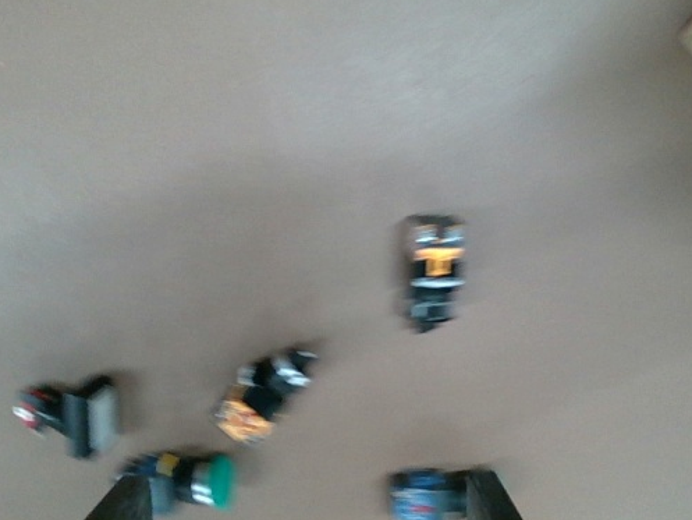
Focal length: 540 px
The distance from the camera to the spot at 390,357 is 15.2 inches.
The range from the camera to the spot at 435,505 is 15.1 inches.
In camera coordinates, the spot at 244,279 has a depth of 14.6 inches.
